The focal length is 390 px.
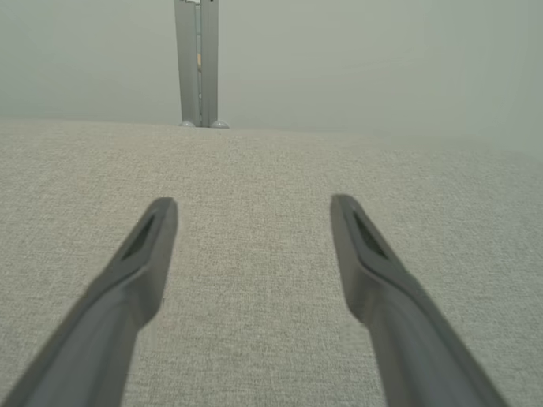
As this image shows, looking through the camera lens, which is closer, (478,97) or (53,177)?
(53,177)

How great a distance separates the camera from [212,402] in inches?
7.73

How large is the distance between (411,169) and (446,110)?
0.460 m

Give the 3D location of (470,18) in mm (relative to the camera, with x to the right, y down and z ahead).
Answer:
(352, -327, 694)

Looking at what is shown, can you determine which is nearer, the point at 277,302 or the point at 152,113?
the point at 277,302

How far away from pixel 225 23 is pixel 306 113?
236 mm

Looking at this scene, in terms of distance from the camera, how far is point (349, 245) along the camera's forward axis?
9.4 cm

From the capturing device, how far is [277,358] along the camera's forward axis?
21.8cm

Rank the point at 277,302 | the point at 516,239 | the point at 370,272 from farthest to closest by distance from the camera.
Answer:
the point at 516,239 → the point at 277,302 → the point at 370,272

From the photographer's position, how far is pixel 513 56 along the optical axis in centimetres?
73.7

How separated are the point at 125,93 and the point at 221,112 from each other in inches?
7.59

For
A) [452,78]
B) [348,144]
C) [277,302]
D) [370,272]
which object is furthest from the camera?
[452,78]

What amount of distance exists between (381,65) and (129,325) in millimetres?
754

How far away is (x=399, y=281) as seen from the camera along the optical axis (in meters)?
0.082

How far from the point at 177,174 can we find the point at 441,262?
0.226 metres

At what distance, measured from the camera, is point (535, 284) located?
285 mm

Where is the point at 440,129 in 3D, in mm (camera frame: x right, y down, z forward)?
(342, -151, 818)

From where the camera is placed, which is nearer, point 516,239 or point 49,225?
point 49,225

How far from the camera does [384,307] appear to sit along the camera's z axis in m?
0.079

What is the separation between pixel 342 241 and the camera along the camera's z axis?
0.323 ft

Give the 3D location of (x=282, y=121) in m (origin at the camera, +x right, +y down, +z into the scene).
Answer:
(0.023, -0.167, 0.789)

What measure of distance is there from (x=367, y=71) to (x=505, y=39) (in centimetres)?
24.9

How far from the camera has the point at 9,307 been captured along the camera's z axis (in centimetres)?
22.2
